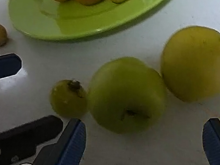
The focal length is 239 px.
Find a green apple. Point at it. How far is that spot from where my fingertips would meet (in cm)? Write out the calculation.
Where the fingertips would meet: at (146, 123), depth ≈ 12.9 cm
Green apple: at (127, 93), depth ≈ 13.2 cm
Forward = object depth - fingertip depth = 13.2 - 12.9 = 0.3 cm
Right of the fingertips ≈ -1.1 cm
Down from the fingertips ≈ -1.7 cm
Total distance = √(forward² + right² + down²) = √(0.3² + (-1.1)² + (-1.7)²) = 2.0 cm
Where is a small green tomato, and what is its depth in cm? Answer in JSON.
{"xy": [70, 97], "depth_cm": 16.0}
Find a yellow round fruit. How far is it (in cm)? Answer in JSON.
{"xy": [197, 62], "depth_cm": 13.9}
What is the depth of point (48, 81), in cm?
20.0
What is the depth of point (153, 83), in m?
0.137
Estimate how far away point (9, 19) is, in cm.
27.0
